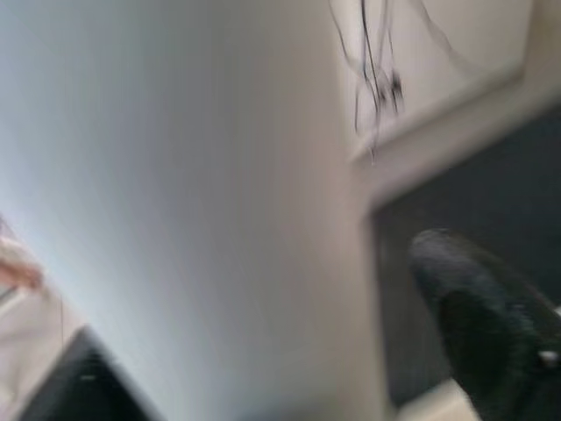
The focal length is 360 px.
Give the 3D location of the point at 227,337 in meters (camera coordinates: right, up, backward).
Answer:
(-0.008, -0.020, -0.054)

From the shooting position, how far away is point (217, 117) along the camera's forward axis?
0.148 feet

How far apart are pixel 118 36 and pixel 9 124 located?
0.131ft

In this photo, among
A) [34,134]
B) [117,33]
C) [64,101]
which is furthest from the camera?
[34,134]

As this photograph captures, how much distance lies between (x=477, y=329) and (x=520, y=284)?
0.037 ft

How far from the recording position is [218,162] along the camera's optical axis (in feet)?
0.153

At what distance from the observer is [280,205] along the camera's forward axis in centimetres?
4.9

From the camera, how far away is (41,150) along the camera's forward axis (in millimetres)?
87

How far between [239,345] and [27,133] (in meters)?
0.072

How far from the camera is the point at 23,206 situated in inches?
3.17

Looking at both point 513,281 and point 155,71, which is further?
point 513,281

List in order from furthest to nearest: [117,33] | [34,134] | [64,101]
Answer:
[34,134], [64,101], [117,33]

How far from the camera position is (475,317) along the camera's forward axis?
0.219 feet

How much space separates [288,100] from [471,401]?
0.075 meters

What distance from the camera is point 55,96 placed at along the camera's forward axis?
6.1 cm

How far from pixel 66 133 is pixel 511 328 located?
10.3 cm

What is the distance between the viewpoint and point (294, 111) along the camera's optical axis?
0.150 ft

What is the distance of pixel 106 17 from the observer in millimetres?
39

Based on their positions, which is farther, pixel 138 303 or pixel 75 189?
pixel 75 189

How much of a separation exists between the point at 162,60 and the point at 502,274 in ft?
0.221

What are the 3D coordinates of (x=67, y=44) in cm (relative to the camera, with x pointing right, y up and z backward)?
(-2.6, 2.0, -4.3)

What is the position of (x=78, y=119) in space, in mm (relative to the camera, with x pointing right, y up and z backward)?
(-48, 21, -83)

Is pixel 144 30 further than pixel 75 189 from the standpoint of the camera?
No
